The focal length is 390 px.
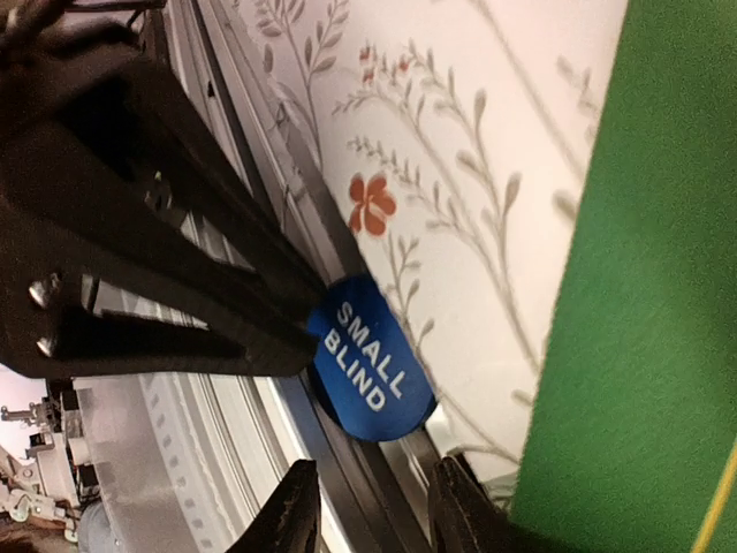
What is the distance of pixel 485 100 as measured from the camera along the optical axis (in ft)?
0.23

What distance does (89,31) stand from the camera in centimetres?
7.2

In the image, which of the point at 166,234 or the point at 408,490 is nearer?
the point at 166,234

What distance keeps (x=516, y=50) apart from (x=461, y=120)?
0.72 inches

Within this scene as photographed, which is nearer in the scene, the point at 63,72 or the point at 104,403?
the point at 63,72

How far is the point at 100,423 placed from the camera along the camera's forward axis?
31.2 cm

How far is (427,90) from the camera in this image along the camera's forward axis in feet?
0.25

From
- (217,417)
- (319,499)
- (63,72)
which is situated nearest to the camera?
(63,72)

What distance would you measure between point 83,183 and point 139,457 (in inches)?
9.33

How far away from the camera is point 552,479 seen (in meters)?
0.06

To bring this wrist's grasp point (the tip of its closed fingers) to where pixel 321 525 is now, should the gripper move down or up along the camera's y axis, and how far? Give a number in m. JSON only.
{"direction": "down", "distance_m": 0.018}

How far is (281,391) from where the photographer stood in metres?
0.11

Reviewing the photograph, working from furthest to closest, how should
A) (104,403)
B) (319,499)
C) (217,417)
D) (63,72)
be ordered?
(104,403), (217,417), (319,499), (63,72)

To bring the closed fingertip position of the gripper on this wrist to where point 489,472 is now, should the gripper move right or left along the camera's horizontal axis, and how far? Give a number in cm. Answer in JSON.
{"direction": "right", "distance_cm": 2.2}

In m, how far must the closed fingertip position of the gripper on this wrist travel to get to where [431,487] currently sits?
0.01

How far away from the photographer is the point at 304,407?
11.1 cm

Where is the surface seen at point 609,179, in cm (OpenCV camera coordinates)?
(3.7, -1.5, 5.2)

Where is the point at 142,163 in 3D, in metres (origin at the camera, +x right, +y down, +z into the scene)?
(-0.056, -0.027, 0.082)

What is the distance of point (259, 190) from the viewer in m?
0.15

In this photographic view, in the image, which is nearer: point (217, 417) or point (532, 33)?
point (532, 33)

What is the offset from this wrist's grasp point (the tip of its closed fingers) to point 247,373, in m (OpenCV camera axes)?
(-0.033, -0.027, 0.001)

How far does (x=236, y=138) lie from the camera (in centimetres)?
16.5

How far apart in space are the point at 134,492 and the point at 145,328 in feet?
0.85

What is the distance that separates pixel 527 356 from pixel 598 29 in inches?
2.39

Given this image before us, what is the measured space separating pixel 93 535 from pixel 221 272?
732 millimetres

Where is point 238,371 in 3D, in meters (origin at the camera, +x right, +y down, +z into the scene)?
(-0.033, 0.024, 0.093)

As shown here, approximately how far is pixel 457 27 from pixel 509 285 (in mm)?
55
